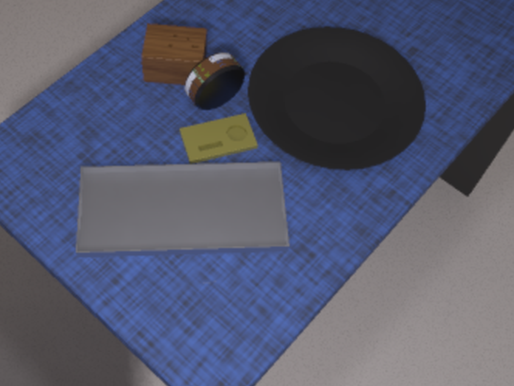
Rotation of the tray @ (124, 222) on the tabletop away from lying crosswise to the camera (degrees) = 4°
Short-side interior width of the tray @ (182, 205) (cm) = 12 cm
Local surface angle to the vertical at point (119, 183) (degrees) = 90°
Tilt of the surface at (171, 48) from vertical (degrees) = 90°
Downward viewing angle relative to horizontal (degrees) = 61°
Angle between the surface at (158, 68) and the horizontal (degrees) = 90°
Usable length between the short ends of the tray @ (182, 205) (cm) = 27 cm
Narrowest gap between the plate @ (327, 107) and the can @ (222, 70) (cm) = 1 cm
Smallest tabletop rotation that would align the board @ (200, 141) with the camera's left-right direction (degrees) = 18°
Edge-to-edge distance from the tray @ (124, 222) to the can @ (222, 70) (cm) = 9 cm
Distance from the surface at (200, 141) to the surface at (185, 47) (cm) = 14 cm
